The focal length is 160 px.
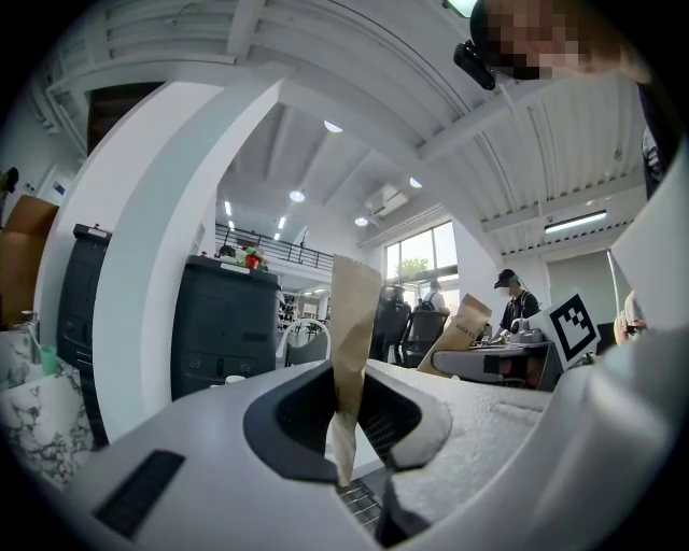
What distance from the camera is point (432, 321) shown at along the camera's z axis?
1.55m

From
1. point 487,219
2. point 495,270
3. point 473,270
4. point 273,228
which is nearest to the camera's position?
point 487,219

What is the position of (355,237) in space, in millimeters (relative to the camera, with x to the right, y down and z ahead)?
(556, -1854, 7496)

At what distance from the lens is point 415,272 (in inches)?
227.56

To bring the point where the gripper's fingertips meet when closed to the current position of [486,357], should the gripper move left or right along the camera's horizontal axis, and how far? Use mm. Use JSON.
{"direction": "right", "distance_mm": 134}

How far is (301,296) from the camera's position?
6661 millimetres

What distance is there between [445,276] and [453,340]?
5.59m

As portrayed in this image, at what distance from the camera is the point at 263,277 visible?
72.6 cm

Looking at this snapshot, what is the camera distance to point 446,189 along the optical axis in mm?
1618

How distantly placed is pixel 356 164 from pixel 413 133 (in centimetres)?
409.3

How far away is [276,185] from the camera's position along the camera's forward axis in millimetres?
5523

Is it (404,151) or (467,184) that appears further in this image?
(467,184)

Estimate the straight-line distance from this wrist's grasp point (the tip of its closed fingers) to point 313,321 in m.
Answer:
0.60

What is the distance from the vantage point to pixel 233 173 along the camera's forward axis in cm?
473.3

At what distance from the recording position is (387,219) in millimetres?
6347

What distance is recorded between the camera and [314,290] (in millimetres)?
6956

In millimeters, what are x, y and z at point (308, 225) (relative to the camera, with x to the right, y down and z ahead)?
(-1465, -2117, 6453)

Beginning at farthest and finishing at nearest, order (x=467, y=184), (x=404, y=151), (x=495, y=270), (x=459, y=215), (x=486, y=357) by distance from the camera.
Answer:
(x=495, y=270) > (x=459, y=215) > (x=467, y=184) > (x=404, y=151) > (x=486, y=357)

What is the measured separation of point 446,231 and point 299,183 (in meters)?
5.65

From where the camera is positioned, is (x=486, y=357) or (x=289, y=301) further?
(x=289, y=301)

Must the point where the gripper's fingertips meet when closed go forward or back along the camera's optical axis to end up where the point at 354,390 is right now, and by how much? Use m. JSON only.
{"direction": "back", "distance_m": 0.024}

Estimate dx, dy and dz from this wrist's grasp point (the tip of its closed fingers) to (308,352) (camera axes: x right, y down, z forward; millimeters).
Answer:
(-220, 401, 799)

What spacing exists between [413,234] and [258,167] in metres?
6.43

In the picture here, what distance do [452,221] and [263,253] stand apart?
18.539ft

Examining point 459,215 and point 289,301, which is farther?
point 289,301

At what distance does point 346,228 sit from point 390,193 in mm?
2678

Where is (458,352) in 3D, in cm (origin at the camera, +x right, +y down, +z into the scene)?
(12.7, 8.5, 15.0)
